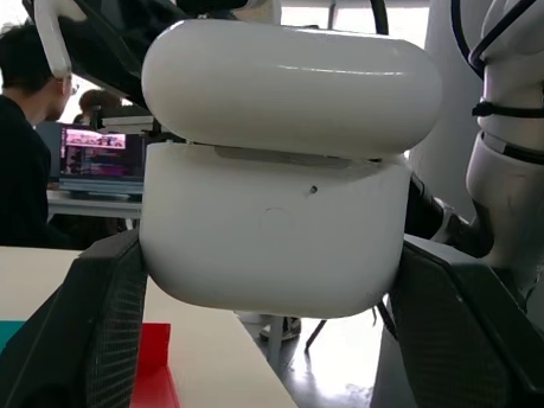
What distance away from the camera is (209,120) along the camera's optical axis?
0.08m

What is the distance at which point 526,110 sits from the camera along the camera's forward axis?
0.952ft

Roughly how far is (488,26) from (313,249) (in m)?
0.26

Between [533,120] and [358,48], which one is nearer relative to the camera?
[358,48]

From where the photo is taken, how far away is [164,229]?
0.09m

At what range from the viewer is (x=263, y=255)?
0.284 ft

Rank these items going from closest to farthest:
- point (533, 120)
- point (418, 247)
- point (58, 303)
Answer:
point (58, 303), point (418, 247), point (533, 120)

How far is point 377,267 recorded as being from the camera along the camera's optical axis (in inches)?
3.43

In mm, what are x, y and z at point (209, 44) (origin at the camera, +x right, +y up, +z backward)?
(-10, 25, -74)

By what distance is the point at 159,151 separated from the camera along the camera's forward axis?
3.45 inches

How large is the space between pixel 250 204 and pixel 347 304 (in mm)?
26

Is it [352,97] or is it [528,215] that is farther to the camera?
[528,215]

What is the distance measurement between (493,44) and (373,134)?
25.6 cm

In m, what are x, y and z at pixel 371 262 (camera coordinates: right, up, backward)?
(0.018, -0.011, -0.087)

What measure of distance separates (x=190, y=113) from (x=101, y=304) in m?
0.03

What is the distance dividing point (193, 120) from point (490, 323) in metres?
0.05

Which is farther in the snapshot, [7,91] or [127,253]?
[7,91]

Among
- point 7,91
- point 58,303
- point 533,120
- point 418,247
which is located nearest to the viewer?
point 58,303

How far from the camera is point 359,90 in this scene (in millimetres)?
74

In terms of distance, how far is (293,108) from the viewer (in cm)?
7.5

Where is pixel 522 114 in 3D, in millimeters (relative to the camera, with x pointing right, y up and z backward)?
(150, 54, -292)

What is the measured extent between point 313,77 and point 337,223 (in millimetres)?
27

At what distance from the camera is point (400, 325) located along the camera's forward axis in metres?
0.09
